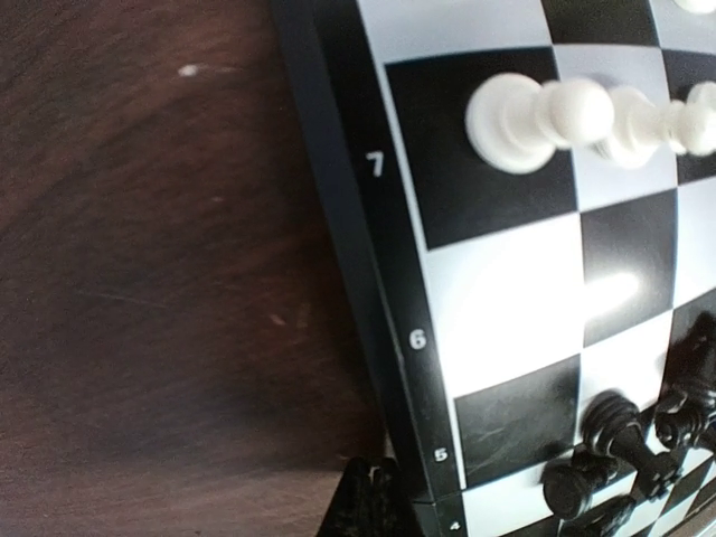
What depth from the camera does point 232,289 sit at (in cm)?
7.7

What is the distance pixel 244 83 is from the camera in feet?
0.211

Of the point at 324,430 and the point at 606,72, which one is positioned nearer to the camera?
the point at 606,72

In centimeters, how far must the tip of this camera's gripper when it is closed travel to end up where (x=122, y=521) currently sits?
9.8

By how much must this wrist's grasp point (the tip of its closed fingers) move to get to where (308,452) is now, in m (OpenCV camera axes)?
(-0.017, -0.006, 0.001)

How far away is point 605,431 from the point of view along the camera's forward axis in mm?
85

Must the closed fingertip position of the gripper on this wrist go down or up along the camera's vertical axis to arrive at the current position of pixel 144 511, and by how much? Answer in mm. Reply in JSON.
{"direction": "down", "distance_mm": 27}

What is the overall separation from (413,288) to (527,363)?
0.034 meters

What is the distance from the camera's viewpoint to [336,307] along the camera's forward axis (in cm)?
8.1

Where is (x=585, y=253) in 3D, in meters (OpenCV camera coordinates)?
(0.048, -0.006, 0.075)

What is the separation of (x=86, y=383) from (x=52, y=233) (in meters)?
0.041

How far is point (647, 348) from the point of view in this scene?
0.279 feet

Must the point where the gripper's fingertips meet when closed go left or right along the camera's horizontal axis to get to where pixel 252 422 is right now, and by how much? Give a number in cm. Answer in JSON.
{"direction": "left", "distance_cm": 3.1}

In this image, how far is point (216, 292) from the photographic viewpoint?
0.077 meters

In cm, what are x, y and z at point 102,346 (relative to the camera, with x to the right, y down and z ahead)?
(-6.7, 1.7, 7.7)

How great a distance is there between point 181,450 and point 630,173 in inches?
5.32

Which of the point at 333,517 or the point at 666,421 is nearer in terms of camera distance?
the point at 333,517

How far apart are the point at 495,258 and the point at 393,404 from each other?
0.124ft

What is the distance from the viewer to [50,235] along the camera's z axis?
6.7 cm

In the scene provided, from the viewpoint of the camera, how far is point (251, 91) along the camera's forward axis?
2.56 inches

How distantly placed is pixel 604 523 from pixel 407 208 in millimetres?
126

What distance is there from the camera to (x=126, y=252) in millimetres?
72

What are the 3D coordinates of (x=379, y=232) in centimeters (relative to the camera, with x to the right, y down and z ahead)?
(0.2, -0.9, 6.8)

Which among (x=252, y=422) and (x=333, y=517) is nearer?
(x=333, y=517)
